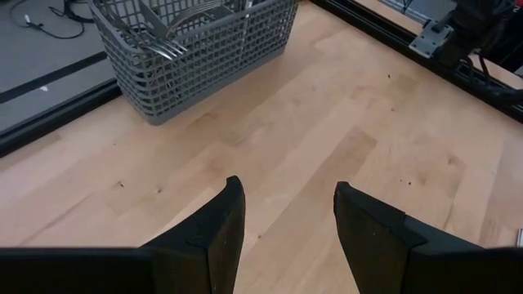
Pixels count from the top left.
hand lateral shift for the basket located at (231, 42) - 5.8 cm left
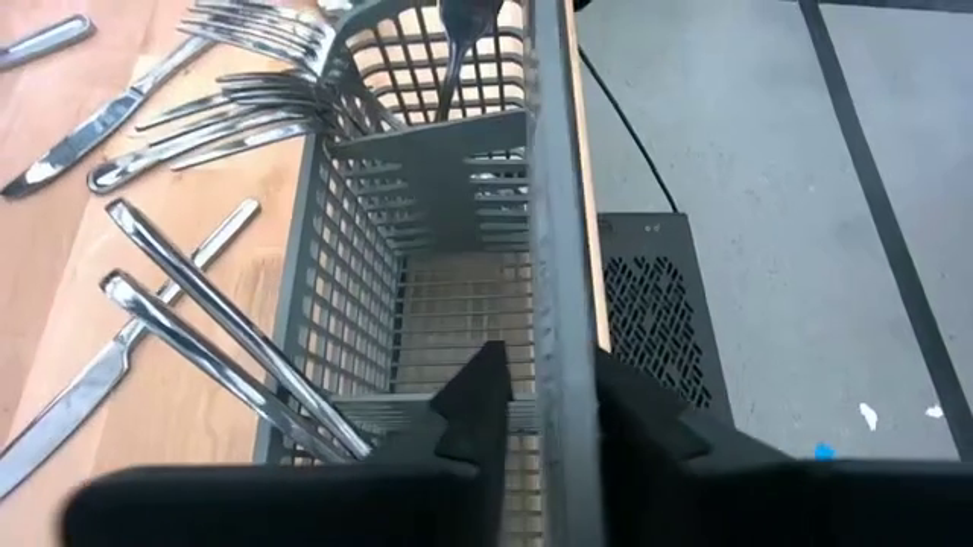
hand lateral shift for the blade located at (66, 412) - 24.0 cm left
